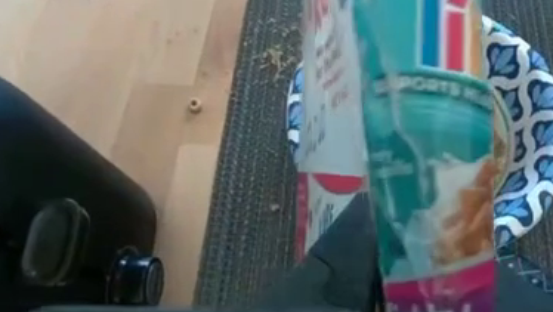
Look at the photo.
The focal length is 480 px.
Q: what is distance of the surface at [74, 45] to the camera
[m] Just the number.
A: 0.405
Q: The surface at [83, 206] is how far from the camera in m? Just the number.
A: 0.230
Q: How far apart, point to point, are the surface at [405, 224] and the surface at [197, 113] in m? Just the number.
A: 0.319
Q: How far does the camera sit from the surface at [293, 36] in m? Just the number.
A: 0.386
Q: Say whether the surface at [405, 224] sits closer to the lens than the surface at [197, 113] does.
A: Yes
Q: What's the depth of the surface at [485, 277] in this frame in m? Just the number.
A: 0.059
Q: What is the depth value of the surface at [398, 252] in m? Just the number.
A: 0.063
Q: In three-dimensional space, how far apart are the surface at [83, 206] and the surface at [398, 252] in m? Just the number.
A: 0.196
